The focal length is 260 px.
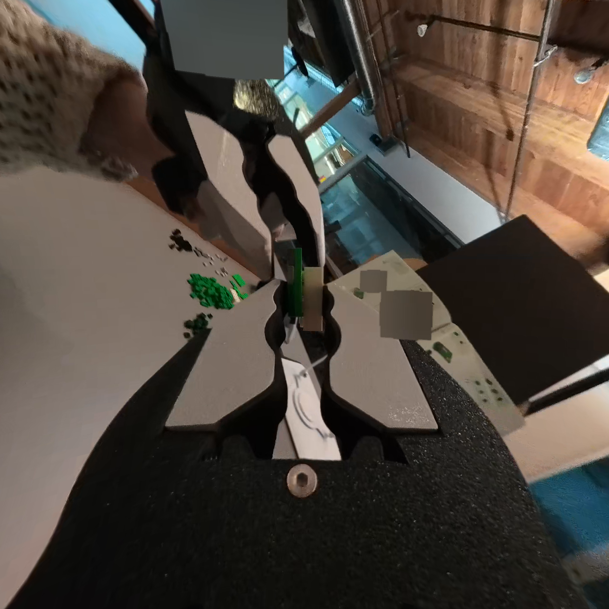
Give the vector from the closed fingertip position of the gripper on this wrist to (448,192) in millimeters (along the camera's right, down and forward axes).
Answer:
(2446, -1889, 4184)

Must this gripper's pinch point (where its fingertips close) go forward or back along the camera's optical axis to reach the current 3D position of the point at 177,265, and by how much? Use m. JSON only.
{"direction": "forward", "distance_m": 0.302}

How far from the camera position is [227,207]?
12.5 cm

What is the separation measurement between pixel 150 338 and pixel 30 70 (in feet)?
0.808

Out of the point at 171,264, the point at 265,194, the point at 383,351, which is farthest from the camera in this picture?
the point at 171,264

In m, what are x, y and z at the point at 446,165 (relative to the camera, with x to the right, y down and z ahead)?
(2.461, -2.406, 4.419)

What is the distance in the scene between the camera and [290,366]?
58.5 cm

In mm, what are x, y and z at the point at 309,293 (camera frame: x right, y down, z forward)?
(3, -5, 127)

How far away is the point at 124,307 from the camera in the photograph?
0.309m

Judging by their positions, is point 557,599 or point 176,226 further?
point 176,226

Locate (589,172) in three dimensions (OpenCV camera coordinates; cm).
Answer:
(257.7, -119.3, 230.8)

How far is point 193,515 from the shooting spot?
0.146ft

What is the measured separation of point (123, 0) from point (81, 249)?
2.667m

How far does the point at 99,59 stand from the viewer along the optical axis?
0.159 metres

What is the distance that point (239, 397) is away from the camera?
0.069m

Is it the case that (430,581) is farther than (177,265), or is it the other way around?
(177,265)

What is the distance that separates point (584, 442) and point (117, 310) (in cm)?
411.2

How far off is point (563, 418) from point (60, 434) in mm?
4081

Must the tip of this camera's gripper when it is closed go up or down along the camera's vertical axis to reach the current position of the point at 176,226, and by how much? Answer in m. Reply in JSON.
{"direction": "up", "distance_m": 0.149}

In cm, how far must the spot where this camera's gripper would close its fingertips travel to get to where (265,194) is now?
8.5

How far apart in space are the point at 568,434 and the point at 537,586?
404.6 cm

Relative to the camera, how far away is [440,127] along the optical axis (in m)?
4.424

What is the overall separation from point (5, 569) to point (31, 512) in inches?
1.01

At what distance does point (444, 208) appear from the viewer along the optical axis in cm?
429.1

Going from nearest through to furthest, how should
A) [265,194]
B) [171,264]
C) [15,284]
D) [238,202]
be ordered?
[238,202] → [265,194] → [15,284] → [171,264]

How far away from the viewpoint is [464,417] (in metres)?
0.065

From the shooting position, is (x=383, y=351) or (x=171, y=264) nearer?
(x=383, y=351)
